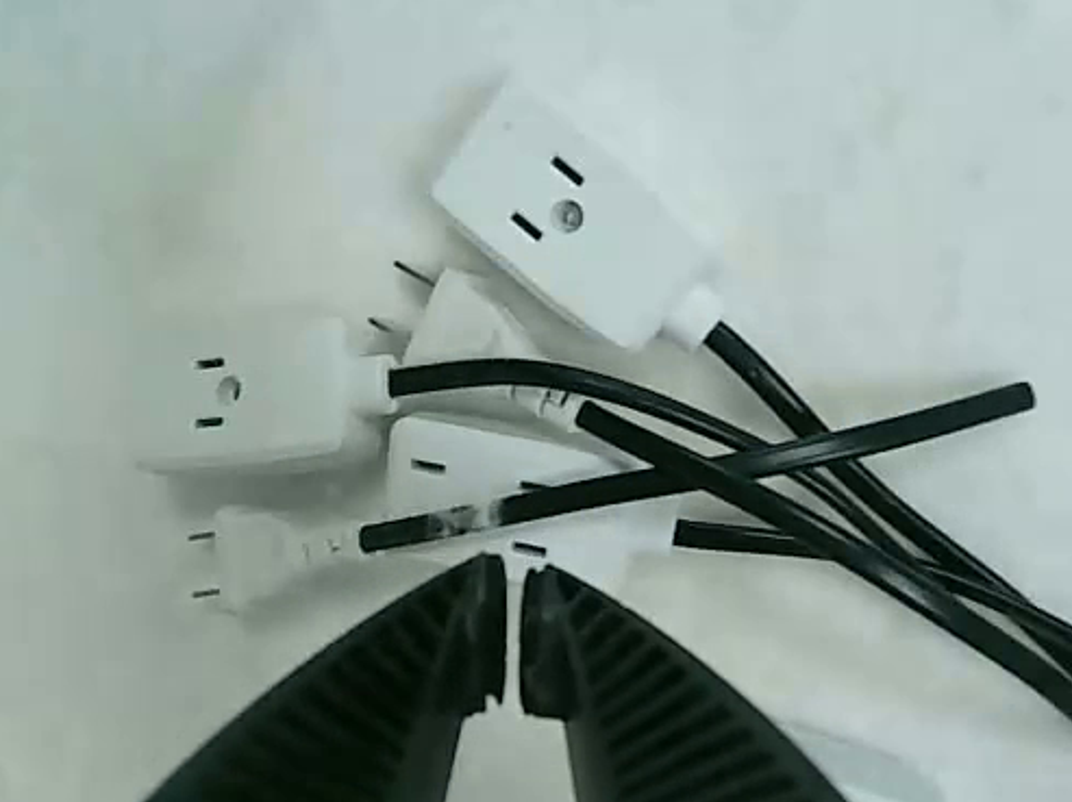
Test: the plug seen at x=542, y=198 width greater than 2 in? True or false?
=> false
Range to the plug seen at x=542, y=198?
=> approx. 6.6 in
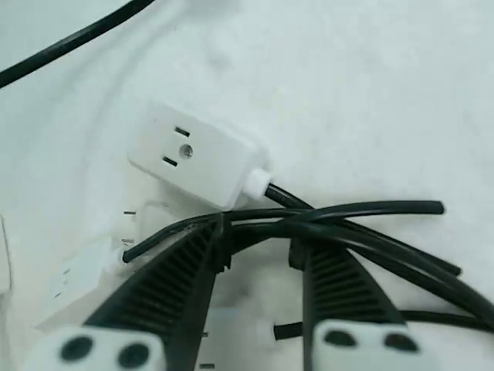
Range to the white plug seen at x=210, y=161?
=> approx. 4.8 in
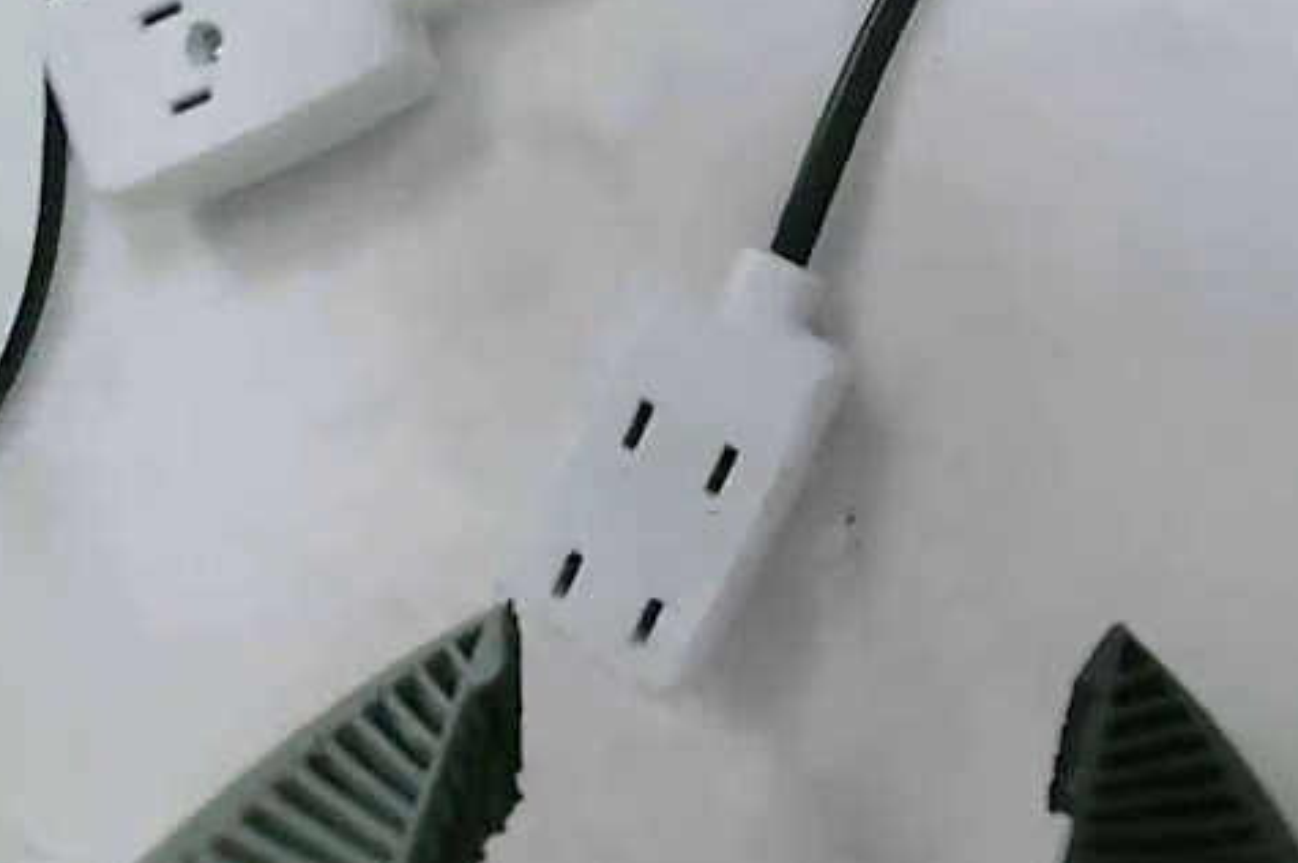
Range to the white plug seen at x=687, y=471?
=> approx. 6.5 in
